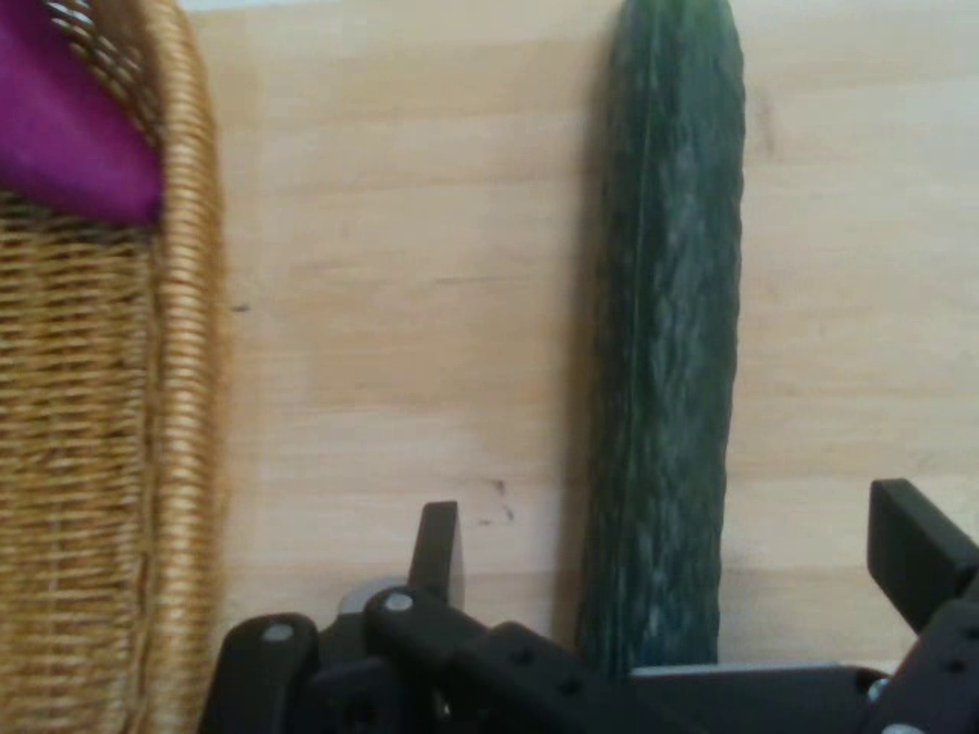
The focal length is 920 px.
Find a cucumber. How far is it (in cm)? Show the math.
Location: (675, 182)
Endpoints: (597, 334), (736, 341)
Span in the image = √((736 − 597)² + (341 − 334)²) = 139 px
Physical span ≈ 3.6 cm
Distance from the camera = focal length × physical span ÷ span in the image = 920 × 3.6 ÷ 139 = 23.8 cm
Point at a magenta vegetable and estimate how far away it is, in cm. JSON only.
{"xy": [77, 156], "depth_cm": 26.0}
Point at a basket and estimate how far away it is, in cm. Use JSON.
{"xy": [110, 340], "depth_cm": 27.8}
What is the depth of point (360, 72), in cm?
29.6
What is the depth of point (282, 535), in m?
0.264
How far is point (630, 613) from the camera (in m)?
0.219
